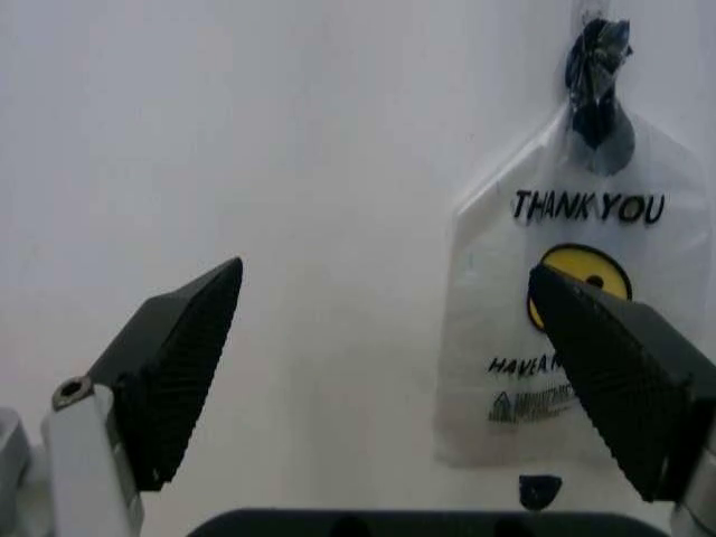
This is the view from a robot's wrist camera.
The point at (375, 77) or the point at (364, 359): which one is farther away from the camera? point at (364, 359)
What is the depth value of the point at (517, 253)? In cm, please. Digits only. 42.4
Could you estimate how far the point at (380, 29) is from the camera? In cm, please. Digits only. 37.4
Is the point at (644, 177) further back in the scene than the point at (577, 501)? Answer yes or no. No.
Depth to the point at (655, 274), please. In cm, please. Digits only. 42.9
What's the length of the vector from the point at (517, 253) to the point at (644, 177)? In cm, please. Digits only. 15.2
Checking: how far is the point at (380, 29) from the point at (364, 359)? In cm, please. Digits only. 28.0
